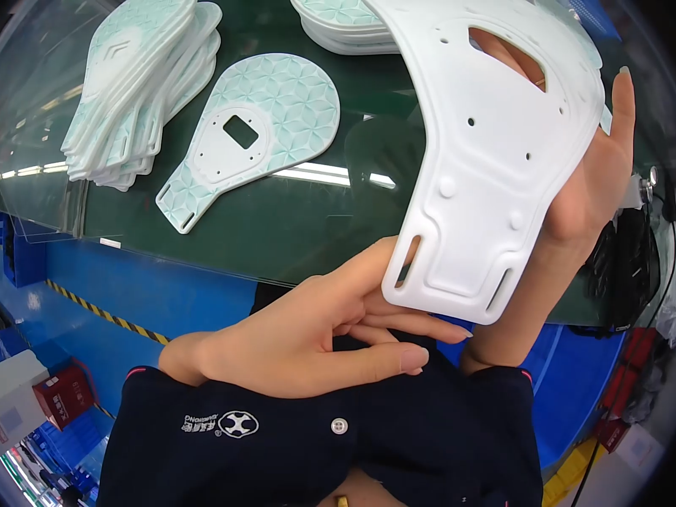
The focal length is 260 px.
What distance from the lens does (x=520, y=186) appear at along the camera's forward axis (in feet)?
0.322

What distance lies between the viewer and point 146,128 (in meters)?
0.217

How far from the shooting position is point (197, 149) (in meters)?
0.263

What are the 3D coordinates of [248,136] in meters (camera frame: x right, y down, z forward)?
(-0.101, -0.137, 0.265)

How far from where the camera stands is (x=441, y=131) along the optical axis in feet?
0.298

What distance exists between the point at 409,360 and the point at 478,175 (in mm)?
89

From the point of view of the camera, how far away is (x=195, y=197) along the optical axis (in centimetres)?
26.9

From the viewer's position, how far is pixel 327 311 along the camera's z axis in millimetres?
109

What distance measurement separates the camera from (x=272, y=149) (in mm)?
268

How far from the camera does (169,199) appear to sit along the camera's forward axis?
0.268 m

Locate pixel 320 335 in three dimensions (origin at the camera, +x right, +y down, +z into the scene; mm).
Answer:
(-8, 36, 110)

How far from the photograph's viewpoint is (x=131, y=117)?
0.615 feet

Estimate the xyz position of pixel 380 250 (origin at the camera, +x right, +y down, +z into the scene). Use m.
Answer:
(0.019, -0.001, 0.115)
